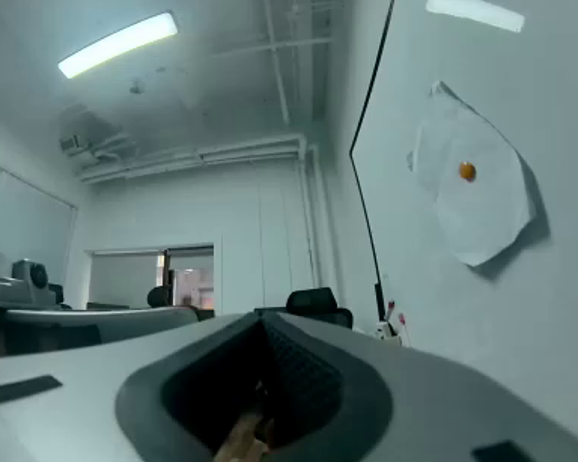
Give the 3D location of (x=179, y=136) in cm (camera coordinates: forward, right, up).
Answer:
(295.3, -161.9, 140.0)

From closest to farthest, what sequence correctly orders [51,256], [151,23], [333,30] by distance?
[151,23] < [333,30] < [51,256]

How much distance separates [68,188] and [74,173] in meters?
0.273

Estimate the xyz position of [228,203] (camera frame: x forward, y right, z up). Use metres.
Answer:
(2.743, -0.757, 0.331)

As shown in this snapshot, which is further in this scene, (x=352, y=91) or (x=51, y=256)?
(x=51, y=256)

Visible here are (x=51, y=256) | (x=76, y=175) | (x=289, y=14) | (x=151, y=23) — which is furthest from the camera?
(x=76, y=175)

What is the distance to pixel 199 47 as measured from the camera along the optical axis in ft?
5.968

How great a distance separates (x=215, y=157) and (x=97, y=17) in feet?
6.857

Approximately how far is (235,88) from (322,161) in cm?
146.1

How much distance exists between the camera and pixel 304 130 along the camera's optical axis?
2990 millimetres

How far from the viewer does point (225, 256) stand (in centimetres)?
257.8

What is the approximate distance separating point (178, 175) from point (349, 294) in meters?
2.667

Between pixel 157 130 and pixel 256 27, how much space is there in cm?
207.6

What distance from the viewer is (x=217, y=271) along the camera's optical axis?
99.95 inches

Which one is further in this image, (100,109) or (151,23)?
(100,109)

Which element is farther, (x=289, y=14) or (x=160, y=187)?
(x=160, y=187)

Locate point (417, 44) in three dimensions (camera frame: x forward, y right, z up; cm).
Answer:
(34.7, 27.8, 36.8)

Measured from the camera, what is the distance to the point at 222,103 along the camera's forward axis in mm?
2609

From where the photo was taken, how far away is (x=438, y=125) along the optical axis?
37.6cm

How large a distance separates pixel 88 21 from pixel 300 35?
221.1cm

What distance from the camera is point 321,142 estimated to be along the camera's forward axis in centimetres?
291.3

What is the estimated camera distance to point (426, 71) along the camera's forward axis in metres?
0.356

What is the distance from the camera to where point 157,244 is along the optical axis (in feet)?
8.807
